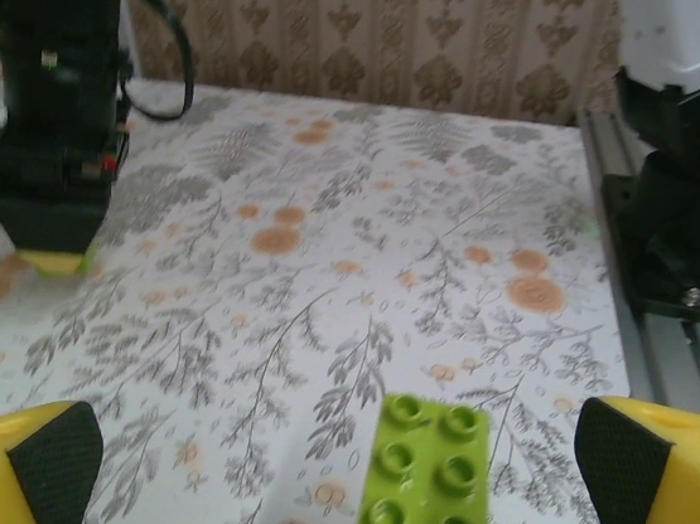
Q: Which way is the green brick from the hand, and how far along each of the hand's axes? Roughly is fine. Answer in a sentence.
A: In the tool frame, the green brick is offset from the fingertips by 23 millimetres to the right, 40 millimetres down and 14 millimetres forward.
